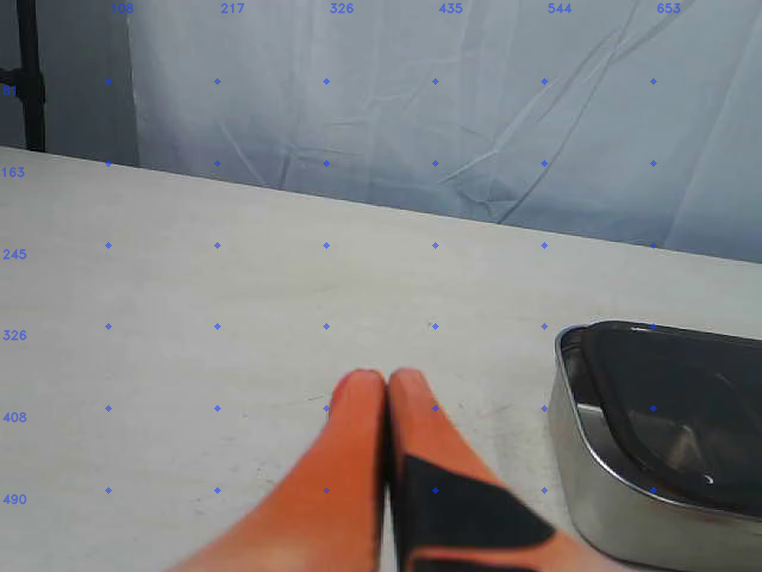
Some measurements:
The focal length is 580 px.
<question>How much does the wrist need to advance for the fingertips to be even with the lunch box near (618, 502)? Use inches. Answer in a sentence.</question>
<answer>Along the gripper's pointing direction, the lunch box near (618, 502) lies ahead of the fingertips by 5.6in.</answer>
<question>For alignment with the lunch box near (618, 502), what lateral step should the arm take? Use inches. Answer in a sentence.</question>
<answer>The TCP must translate sideways to align with the lunch box near (618, 502), by 4.8in to the right.</answer>
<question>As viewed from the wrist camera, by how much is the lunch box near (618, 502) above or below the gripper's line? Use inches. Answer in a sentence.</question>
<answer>Relative to where the jaws point in the wrist view, the lunch box near (618, 502) is 6.1in down.</answer>
